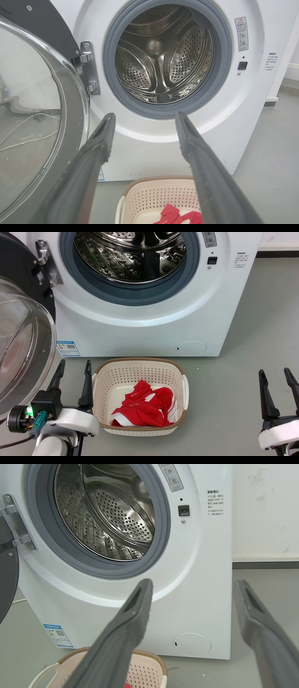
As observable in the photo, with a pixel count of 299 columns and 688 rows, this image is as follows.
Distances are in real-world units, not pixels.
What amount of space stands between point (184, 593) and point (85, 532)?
0.49 m

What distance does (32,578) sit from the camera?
25.10 inches

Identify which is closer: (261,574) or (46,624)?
(46,624)

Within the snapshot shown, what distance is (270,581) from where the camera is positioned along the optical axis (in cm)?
92.1

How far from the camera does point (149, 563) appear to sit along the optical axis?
0.51 metres

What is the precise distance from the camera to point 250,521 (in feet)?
2.99

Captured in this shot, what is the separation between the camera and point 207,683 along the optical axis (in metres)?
0.59

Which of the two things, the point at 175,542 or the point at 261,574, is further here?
the point at 261,574

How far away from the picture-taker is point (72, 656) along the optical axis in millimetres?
597

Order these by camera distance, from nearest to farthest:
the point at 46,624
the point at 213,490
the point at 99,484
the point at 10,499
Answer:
the point at 213,490 < the point at 10,499 < the point at 46,624 < the point at 99,484

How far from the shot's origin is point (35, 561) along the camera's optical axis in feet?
2.03

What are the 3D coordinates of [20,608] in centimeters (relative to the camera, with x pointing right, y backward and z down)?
(-64.8, -117.0, 16.6)

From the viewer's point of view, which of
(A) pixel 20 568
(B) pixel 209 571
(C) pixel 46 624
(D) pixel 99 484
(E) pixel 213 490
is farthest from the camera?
(D) pixel 99 484

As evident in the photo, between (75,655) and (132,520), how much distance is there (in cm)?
53.8

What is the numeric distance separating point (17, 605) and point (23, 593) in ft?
2.00

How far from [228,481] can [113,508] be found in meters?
0.61

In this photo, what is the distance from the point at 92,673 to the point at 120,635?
0.057 feet

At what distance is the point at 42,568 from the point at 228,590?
50.2cm

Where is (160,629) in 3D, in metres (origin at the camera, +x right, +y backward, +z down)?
(0.032, -0.602, 0.155)

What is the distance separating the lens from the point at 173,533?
1.488 feet

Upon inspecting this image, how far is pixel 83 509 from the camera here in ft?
2.80

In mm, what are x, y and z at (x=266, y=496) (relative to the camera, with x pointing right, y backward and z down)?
(516, -835, -356)

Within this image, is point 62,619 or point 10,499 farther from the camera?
point 62,619
